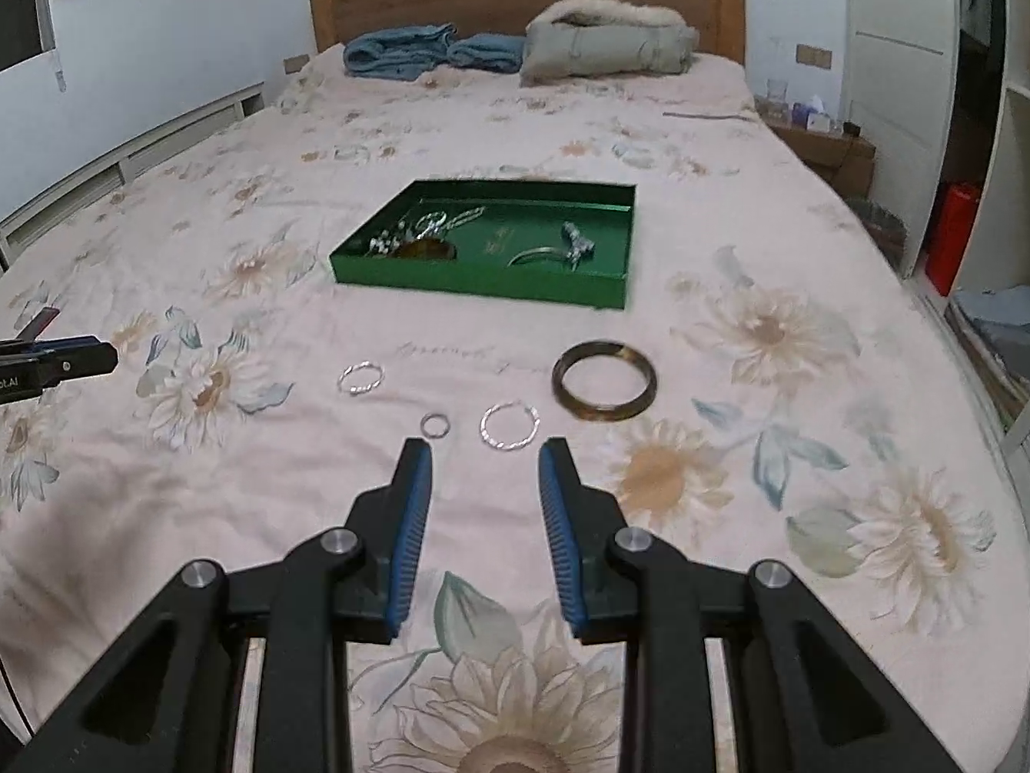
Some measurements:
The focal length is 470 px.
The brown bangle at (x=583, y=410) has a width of 76 millimetres.
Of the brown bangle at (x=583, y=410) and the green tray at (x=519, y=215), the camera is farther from the green tray.
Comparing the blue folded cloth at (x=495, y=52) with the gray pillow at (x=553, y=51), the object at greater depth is the blue folded cloth.
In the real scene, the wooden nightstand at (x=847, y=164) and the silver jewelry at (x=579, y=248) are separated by 1438 millimetres, point to point.
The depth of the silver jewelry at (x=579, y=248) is 474 millimetres.
